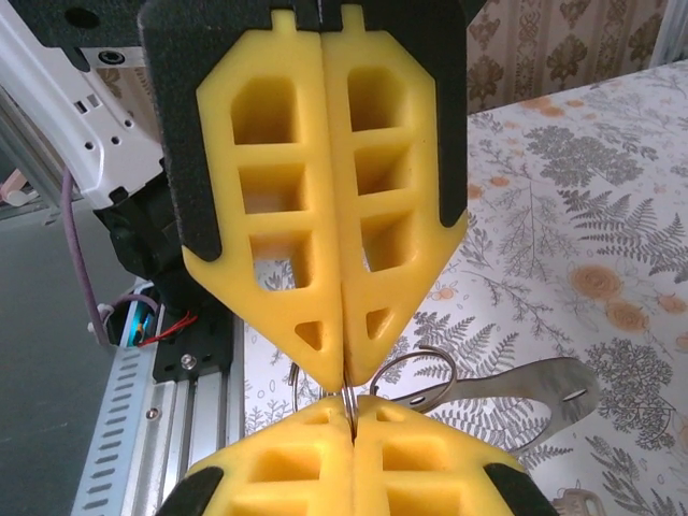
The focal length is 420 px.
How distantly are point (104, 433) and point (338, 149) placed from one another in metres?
0.38

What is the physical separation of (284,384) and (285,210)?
0.30 metres

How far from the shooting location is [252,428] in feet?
1.08

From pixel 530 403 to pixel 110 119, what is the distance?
0.38 metres

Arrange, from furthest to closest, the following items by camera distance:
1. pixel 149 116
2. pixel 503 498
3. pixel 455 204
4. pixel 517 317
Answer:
pixel 149 116 → pixel 517 317 → pixel 455 204 → pixel 503 498

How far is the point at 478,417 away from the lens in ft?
0.99

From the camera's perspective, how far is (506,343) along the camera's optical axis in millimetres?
342

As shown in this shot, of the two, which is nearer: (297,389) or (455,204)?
(455,204)

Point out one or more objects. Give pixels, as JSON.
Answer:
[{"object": "keys", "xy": [538, 385]}]

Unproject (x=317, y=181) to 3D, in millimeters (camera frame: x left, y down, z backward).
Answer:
(5, -12, -68)

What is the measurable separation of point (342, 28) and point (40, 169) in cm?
72.5

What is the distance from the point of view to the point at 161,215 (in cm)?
34.1

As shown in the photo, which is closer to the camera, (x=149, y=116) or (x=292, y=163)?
(x=292, y=163)

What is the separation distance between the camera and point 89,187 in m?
0.32

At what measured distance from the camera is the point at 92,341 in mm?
430

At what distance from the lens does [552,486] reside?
262 millimetres

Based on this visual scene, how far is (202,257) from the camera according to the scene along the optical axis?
66 millimetres

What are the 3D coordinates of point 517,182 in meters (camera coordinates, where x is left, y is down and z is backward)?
(-0.201, -0.089, -0.493)
